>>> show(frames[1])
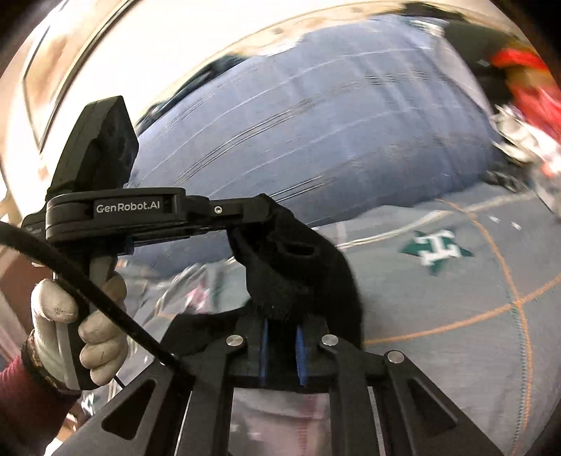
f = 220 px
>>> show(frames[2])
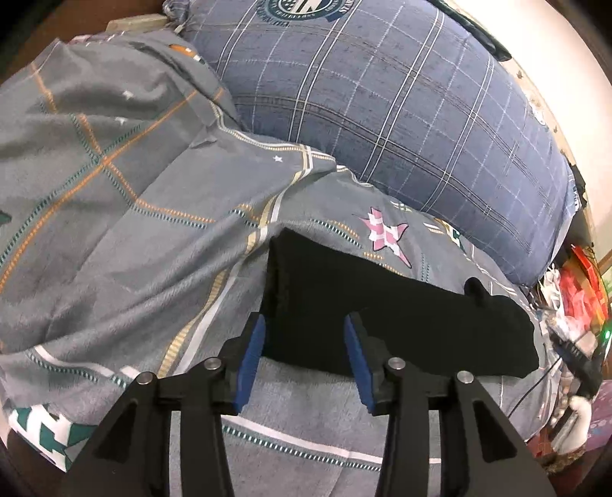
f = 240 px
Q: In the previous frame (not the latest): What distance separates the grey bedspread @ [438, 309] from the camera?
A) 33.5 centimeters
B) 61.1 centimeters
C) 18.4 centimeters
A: C)
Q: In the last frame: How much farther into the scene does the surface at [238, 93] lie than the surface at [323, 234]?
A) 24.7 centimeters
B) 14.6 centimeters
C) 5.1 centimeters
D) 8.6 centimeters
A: D)
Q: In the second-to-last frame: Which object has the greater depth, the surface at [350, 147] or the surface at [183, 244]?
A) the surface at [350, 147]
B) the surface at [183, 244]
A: B)
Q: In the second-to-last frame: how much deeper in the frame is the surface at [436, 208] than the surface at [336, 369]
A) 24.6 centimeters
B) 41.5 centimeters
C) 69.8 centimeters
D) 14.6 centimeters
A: A)
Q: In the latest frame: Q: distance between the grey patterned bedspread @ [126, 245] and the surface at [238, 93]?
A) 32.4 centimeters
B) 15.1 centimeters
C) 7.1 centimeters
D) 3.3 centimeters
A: A)
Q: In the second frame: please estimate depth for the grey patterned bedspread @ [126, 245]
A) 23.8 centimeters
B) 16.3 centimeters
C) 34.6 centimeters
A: B)
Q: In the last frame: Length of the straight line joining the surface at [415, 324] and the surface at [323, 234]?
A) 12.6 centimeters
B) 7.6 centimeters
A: A)
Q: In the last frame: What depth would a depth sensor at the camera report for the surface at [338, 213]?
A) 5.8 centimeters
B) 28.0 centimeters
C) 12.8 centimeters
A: B)
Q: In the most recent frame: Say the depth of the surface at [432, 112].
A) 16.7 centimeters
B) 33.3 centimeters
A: B)
